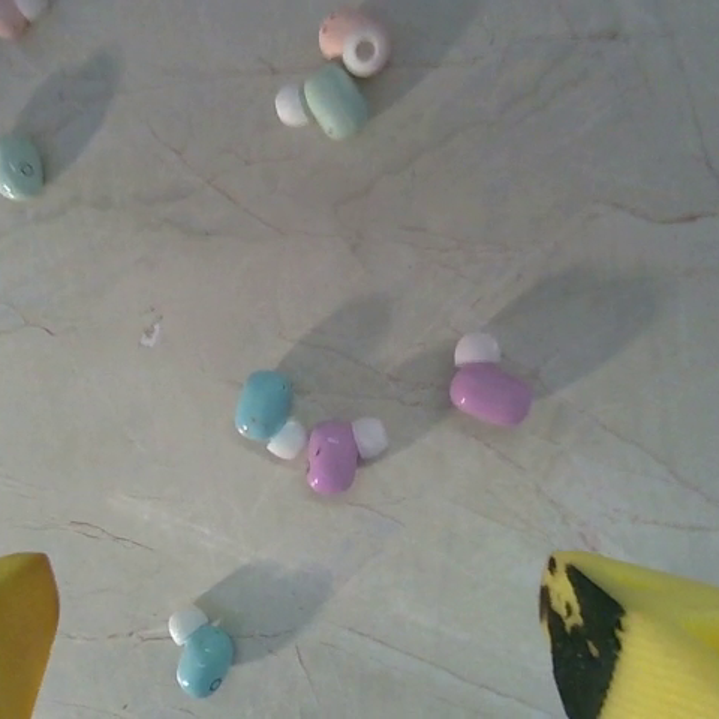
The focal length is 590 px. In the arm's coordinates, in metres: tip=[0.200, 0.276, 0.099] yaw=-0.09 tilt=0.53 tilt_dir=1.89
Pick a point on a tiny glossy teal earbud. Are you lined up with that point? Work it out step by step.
Tiny glossy teal earbud: pixel (14, 161)
Spot straight below the gripper: (363, 483)
Offset right in the picture ~ -0.113 m
Offset up in the picture ~ 0.106 m
Picture right, in the arm's axes = (cos(yaw), sin(yaw)) = (cos(-0.09), sin(-0.09)) = (0.996, -0.090)
Picture up, in the arm's axes = (-sin(yaw), cos(yaw)) = (0.090, 0.996)
Move = offset right * picture right + offset up * picture up = -0.113 * (0.996, -0.090) + 0.106 * (0.090, 0.996) = (-0.103, 0.116) m
Target = tip + move = (0.200, 0.276) + (-0.103, 0.116) = (0.097, 0.392) m
Length of the move = sqrt((-0.103)**2 + 0.116**2) = 0.155 m
Lined up (within 0.02 m)? 0.155 >= 0.02, so no
